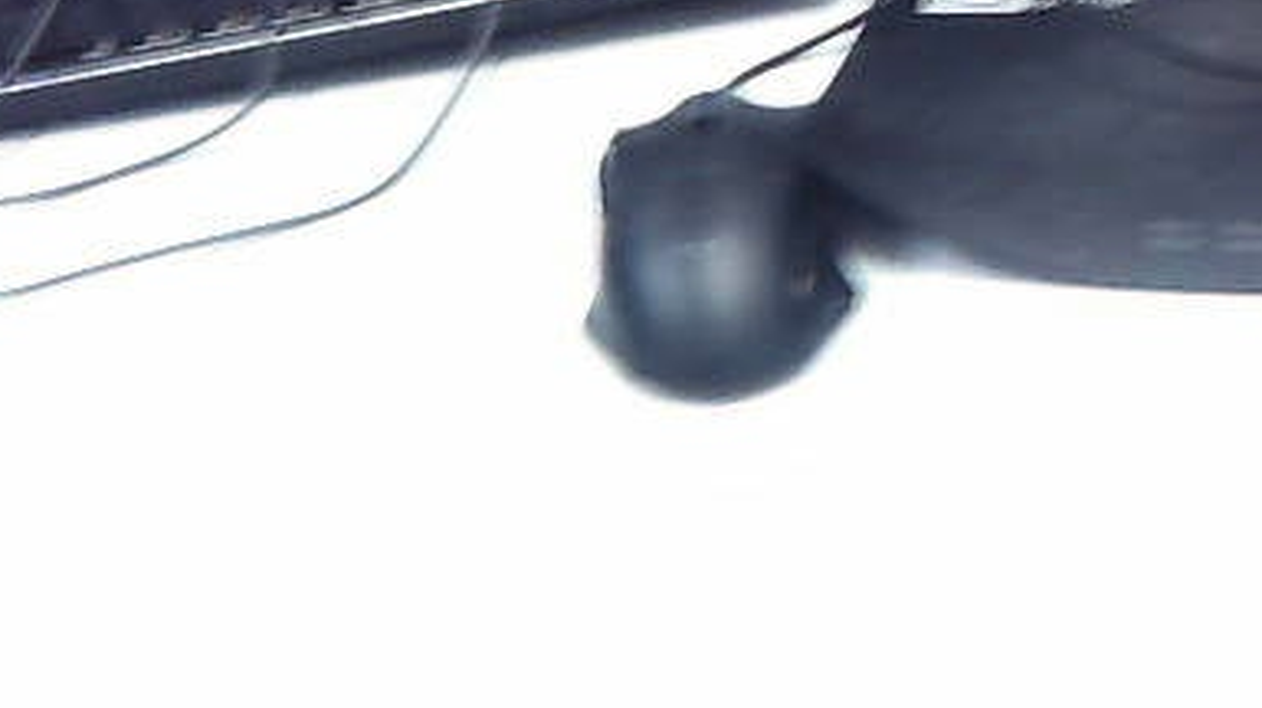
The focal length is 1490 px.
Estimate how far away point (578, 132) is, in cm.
45.9
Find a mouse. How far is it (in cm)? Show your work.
Location: (722, 299)
Endpoints: (600, 278), (832, 216)
Apparent size = sqrt((832 - 600)^2 + (278 - 216)^2) = 240 px
Real size ≈ 5.9 cm
Distance = focal length * real size / apparent size = 1490 * 5.9 / 240 = 36.6 cm
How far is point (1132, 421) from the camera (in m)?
0.319
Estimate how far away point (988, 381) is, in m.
0.336
